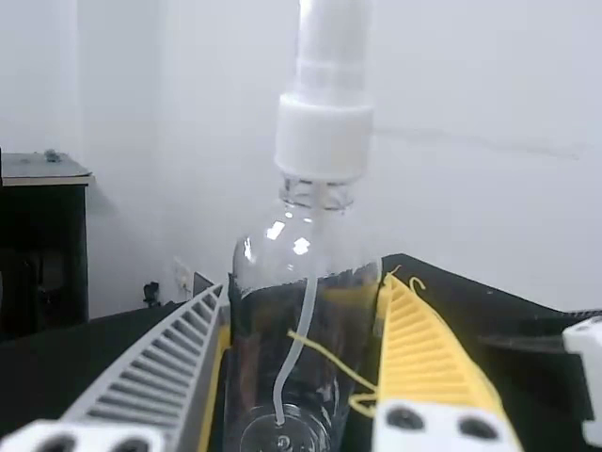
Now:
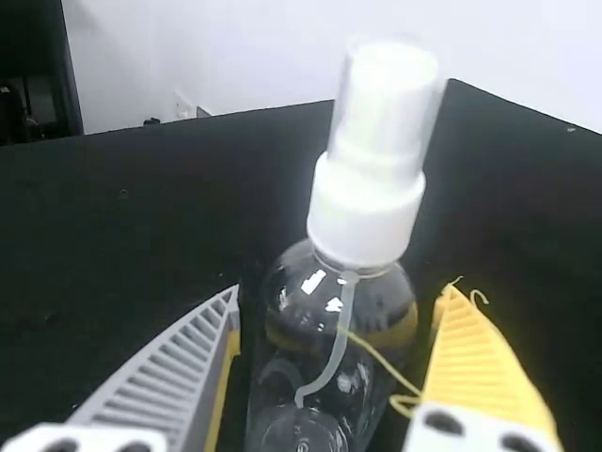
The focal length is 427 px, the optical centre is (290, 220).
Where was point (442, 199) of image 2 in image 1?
hidden
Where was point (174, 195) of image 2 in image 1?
hidden
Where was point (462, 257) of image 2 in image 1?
hidden
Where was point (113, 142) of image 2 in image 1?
[143, 313]
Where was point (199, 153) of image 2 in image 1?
hidden
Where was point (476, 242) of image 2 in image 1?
hidden
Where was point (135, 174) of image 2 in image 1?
hidden
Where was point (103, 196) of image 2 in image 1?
hidden
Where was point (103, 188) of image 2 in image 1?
hidden
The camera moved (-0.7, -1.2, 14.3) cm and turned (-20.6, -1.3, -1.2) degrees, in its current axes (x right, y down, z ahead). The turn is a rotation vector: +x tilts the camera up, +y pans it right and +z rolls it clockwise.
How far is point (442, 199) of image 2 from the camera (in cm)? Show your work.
In image 1: hidden, so can't triangulate
Estimated depth ≈ 36.1 cm
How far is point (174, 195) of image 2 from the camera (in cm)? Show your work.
In image 1: hidden, so can't triangulate
Estimated depth ≈ 32.3 cm
